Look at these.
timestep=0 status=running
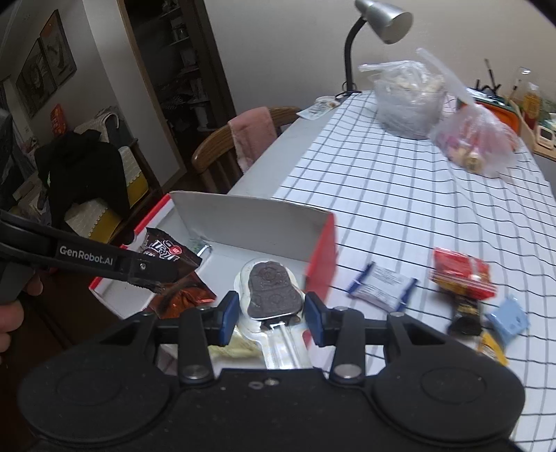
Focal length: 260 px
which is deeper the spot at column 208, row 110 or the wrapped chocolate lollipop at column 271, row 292 The spot at column 208, row 110
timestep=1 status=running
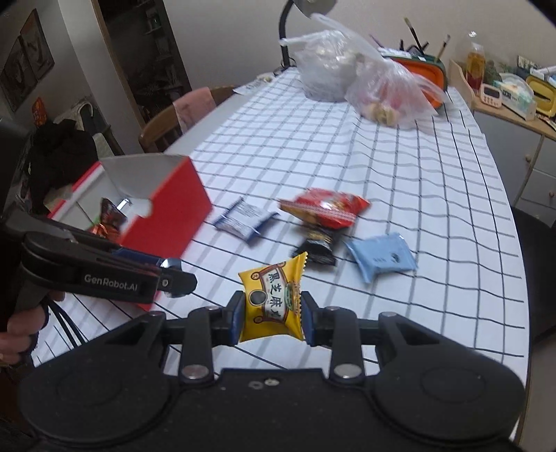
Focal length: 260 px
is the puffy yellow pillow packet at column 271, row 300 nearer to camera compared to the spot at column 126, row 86 Yes
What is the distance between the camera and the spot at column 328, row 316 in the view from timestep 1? About 9.8 cm
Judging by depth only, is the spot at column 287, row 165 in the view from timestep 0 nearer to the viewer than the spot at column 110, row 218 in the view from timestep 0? Yes
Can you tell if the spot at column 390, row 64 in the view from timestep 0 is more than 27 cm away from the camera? Yes
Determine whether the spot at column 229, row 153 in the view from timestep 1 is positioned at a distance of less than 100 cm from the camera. Yes
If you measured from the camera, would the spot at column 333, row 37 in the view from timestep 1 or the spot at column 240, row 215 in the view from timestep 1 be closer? The spot at column 240, row 215 in the view from timestep 1
